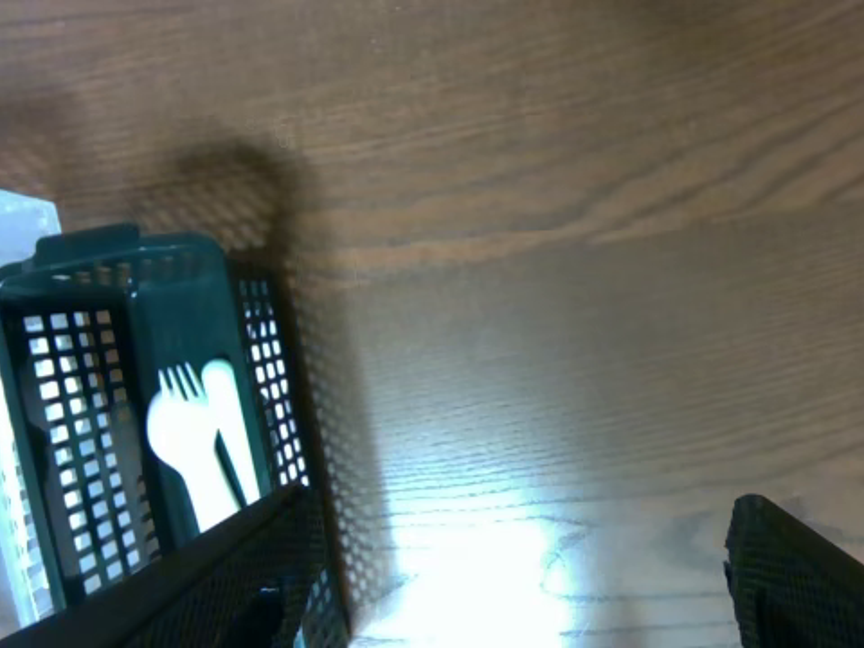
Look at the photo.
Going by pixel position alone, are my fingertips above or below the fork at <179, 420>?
Below.
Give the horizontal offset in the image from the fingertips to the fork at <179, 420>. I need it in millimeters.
Left: 219 mm.
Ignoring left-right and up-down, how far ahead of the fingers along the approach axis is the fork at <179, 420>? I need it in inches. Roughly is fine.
9 in.
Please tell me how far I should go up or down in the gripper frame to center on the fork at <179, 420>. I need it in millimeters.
Down: 140 mm.
